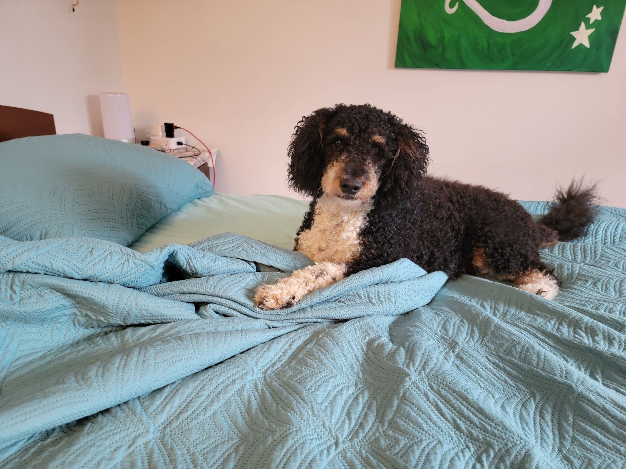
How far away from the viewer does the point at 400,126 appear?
4.38ft

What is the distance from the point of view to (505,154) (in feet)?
9.53

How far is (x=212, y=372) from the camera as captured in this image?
0.84m

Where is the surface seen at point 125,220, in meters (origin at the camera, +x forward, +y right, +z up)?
(1.47, -0.73, 0.06)

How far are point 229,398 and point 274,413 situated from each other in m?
0.10

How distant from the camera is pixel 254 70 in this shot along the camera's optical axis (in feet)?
9.43

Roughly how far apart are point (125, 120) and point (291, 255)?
183 centimetres

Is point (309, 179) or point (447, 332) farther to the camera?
point (309, 179)

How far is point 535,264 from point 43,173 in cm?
185

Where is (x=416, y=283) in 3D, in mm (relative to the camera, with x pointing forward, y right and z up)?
(1255, 347, -164)

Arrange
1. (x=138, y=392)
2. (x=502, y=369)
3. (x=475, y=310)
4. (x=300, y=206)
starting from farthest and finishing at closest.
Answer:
1. (x=300, y=206)
2. (x=475, y=310)
3. (x=502, y=369)
4. (x=138, y=392)

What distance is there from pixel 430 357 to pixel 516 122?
253cm

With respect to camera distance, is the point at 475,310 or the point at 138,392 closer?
the point at 138,392

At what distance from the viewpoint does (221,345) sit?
0.87 m

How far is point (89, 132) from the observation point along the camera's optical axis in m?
2.57

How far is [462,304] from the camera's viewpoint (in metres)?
1.21

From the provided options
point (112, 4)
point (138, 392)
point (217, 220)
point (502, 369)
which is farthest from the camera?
point (112, 4)

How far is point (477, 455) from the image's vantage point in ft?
2.25

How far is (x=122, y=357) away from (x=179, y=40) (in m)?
2.73

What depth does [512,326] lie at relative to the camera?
3.60 feet

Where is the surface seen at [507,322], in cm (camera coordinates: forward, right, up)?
(112, 58, -26)

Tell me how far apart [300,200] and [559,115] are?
6.65ft

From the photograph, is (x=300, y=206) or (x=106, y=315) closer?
(x=106, y=315)
